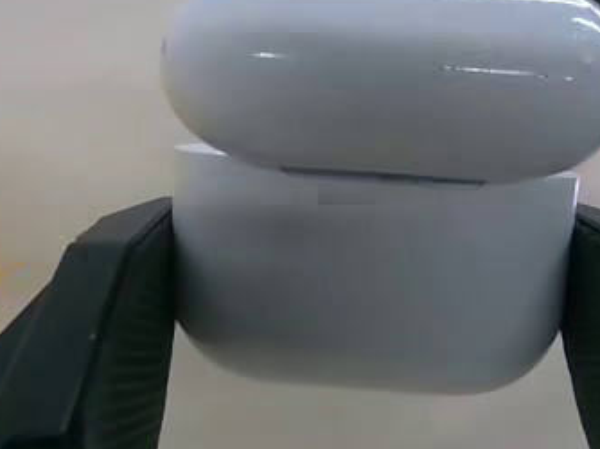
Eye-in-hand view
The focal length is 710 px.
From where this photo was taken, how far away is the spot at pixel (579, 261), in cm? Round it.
Approximately 9 cm.
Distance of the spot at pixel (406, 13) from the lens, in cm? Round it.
I'd estimate 8 cm.
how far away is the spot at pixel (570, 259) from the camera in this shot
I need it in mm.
92 mm.
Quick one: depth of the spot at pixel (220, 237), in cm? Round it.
That's 9 cm.
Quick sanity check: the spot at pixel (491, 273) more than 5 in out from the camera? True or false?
false
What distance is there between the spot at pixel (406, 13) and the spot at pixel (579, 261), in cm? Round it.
About 4 cm apart.
